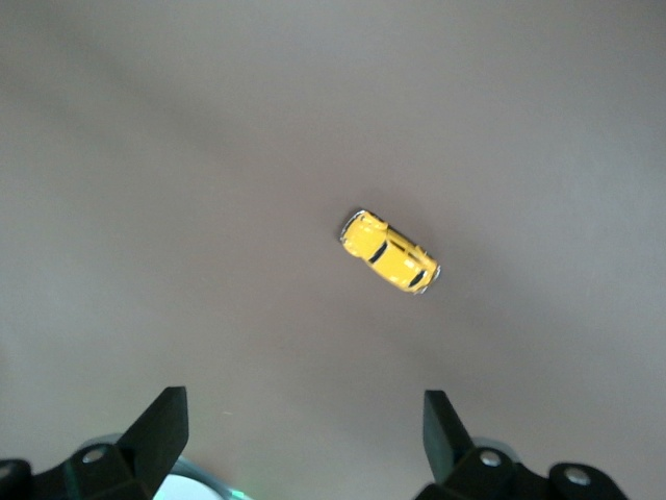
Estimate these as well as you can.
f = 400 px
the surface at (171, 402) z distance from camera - 5.3 inches
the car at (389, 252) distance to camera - 16.0 inches
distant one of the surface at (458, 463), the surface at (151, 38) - the surface at (151, 38)
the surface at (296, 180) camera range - 16.5 inches
